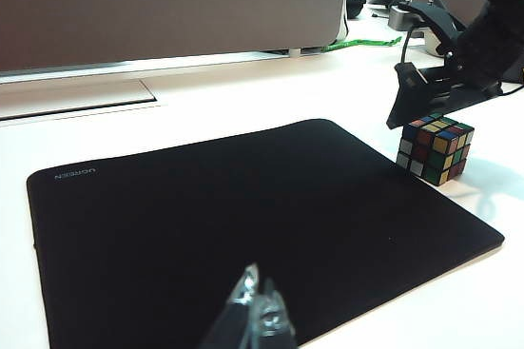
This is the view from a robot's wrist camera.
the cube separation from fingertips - 0.393 m
